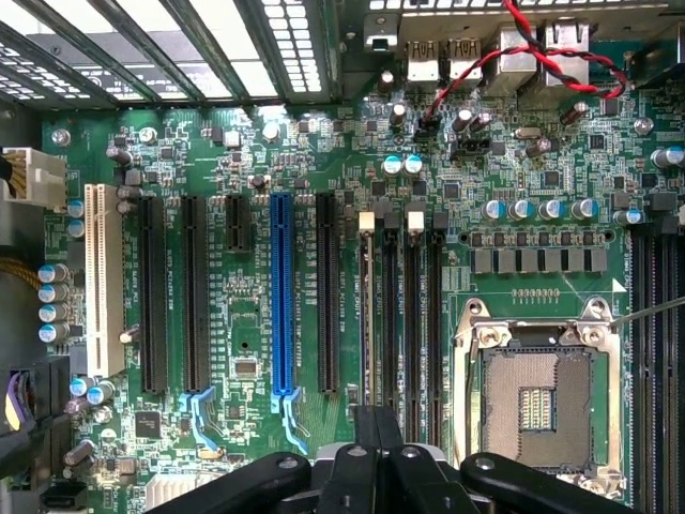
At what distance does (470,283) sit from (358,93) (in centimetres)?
10.2

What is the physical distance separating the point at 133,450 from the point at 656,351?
0.817ft

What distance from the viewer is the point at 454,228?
7.66 inches

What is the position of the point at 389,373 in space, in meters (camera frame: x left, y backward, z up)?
(-0.022, -0.194, -0.051)

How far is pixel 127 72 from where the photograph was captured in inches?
6.43

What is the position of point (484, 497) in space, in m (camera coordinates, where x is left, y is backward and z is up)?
(-0.031, -0.092, -0.052)

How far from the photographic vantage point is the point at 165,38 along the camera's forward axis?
0.139 meters

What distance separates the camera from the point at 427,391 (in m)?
0.194

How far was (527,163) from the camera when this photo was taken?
0.193m

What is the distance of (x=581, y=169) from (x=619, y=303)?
64mm

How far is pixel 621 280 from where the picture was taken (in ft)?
0.630

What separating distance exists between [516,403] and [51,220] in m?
0.234

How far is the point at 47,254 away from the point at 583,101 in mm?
261

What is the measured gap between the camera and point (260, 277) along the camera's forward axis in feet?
0.648

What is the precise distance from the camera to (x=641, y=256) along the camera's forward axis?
19.0 cm

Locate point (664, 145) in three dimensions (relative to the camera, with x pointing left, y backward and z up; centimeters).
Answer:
(-14.8, -19.1, 5.4)

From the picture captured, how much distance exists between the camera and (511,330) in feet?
0.631

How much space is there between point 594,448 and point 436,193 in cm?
13.9
